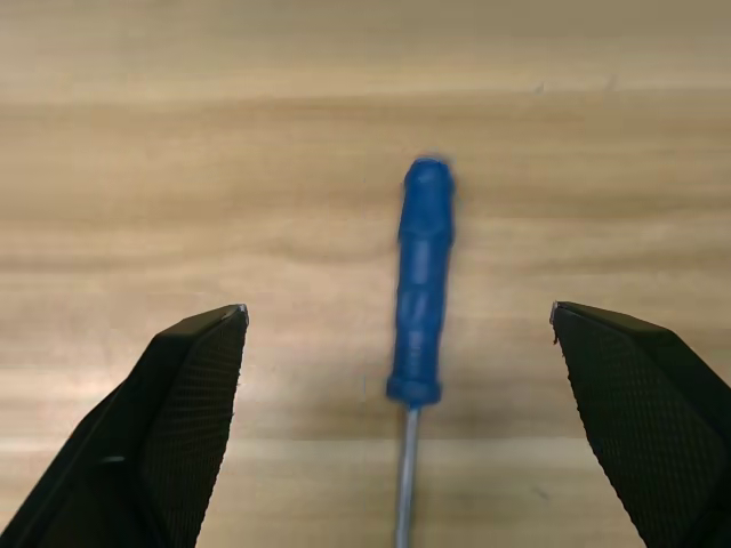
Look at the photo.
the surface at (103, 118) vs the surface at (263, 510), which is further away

The surface at (103, 118)

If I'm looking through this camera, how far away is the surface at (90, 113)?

20 centimetres

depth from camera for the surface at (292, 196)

18 centimetres

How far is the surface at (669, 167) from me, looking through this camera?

17 centimetres

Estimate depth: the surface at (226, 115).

19 centimetres

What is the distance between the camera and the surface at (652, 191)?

17 centimetres

